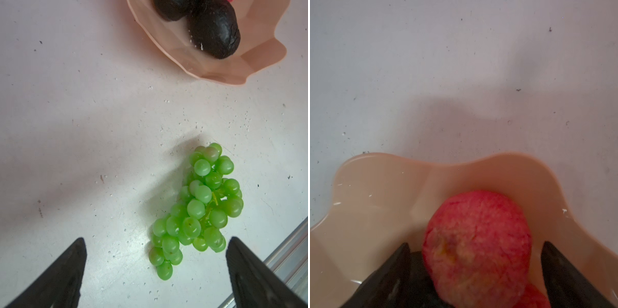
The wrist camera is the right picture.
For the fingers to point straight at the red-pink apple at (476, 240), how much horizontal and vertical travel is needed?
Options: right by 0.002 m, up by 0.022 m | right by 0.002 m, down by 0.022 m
right by 0.002 m, up by 0.022 m
